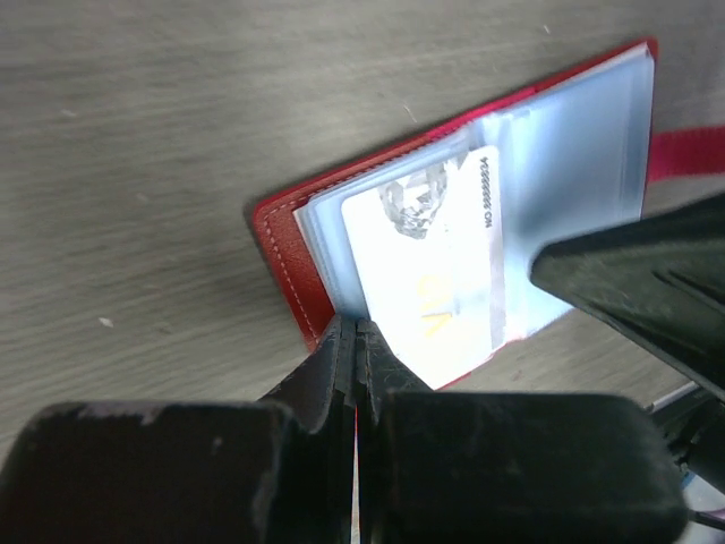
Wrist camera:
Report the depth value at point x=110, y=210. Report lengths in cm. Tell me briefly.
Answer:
About 10.9 cm from the camera.
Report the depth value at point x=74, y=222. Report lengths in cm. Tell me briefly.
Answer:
About 10.7 cm from the camera.
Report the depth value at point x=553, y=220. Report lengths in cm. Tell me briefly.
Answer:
About 16.9 cm from the camera.
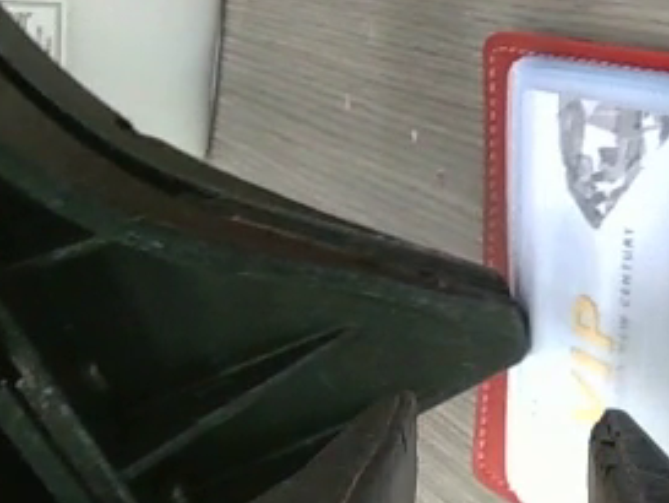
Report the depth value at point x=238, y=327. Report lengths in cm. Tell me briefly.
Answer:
About 17.1 cm from the camera.
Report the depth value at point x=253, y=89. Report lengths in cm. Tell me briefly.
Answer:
About 32.1 cm from the camera.
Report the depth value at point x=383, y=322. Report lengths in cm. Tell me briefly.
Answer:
About 17.7 cm from the camera.
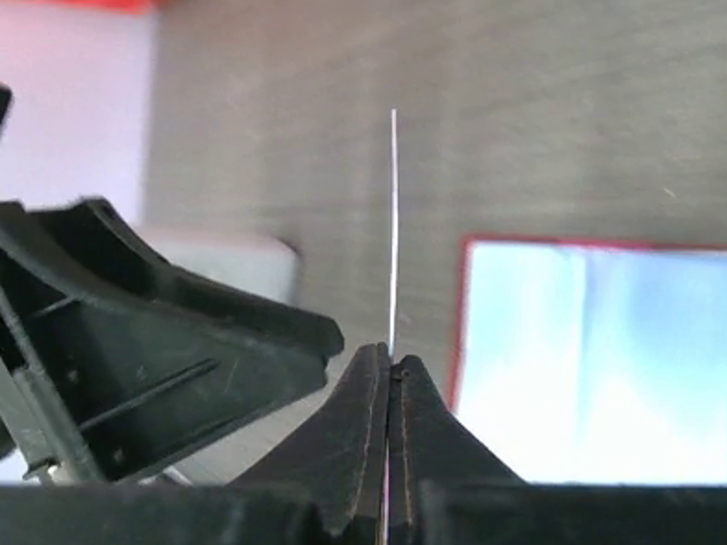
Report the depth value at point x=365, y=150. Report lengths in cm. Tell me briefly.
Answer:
About 40.7 cm from the camera.
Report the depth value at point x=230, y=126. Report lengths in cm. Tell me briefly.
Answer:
About 58.2 cm from the camera.
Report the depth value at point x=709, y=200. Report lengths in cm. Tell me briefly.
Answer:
About 22.7 cm from the camera.
